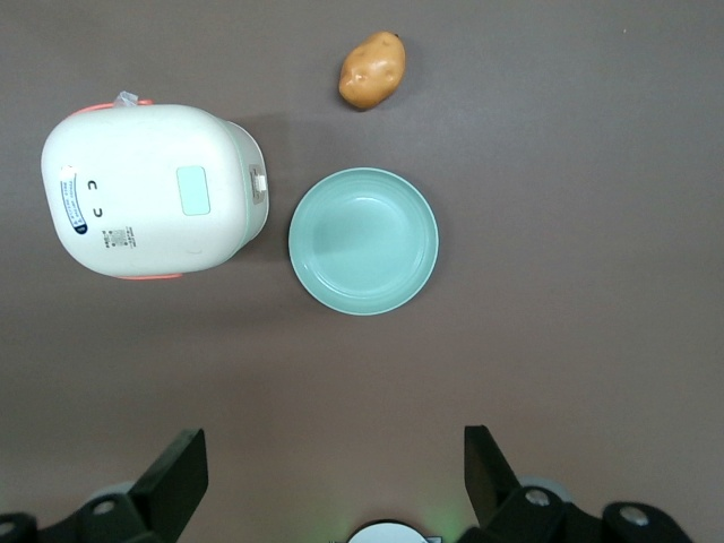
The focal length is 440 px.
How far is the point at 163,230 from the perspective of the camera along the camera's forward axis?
0.413 meters

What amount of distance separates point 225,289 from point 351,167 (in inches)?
9.70

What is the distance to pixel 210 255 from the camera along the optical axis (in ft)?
1.424

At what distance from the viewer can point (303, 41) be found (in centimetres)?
54.5

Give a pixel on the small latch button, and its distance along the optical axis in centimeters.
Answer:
(259, 181), 50.0 centimeters

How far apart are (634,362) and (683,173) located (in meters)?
0.277

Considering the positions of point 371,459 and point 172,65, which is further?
point 371,459

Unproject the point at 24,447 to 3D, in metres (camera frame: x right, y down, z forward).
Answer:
(-0.542, 0.277, 0.683)

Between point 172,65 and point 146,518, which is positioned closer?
point 146,518

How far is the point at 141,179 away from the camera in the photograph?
1.312 feet

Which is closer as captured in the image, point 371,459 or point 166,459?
point 166,459

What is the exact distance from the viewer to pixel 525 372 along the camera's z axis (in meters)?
0.650

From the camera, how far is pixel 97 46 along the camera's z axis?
54.8 cm

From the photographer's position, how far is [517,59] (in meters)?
0.549

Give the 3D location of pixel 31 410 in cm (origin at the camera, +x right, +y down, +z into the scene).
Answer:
(-52.0, 21.3, 66.8)

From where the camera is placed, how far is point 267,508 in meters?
0.709

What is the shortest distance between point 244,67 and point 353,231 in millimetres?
251

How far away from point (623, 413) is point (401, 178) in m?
0.499
